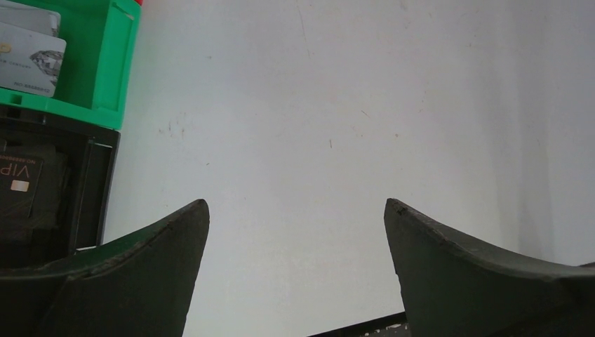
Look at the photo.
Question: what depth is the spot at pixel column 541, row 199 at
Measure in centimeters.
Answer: 53.7 cm or so.

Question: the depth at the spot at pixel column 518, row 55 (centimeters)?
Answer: I'd say 52.4 cm.

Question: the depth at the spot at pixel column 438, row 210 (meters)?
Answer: Roughly 0.448 m.

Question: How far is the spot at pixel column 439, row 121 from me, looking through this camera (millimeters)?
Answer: It's 453 mm away.

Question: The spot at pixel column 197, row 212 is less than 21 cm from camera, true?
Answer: Yep.

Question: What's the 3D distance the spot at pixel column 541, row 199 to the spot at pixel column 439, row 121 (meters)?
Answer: About 0.270 m, straight-line.

